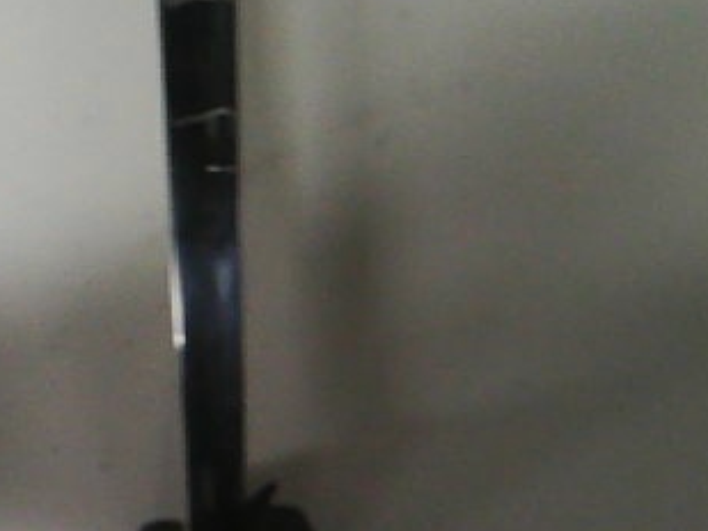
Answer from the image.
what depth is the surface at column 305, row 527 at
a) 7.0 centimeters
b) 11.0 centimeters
b

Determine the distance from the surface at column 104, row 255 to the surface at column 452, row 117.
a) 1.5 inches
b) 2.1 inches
a

